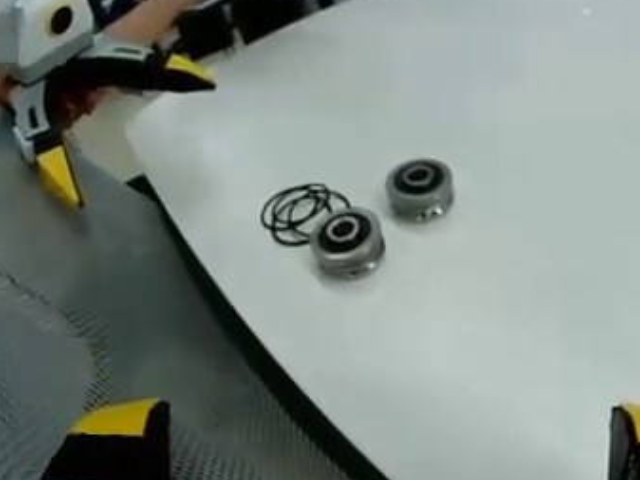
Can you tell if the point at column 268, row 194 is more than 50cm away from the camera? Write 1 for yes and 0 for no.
0
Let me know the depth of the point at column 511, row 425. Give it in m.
0.145m.
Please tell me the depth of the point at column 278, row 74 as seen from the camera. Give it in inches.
19.2in.
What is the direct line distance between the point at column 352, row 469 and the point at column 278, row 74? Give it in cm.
45.7cm.
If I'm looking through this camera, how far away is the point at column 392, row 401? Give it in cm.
17.2cm.
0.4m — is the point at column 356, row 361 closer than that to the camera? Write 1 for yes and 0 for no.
1
